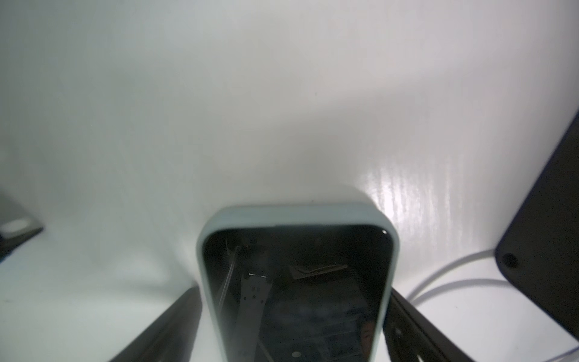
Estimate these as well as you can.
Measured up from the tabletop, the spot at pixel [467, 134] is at 0.0 cm.
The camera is 6.7 cm above the tabletop.
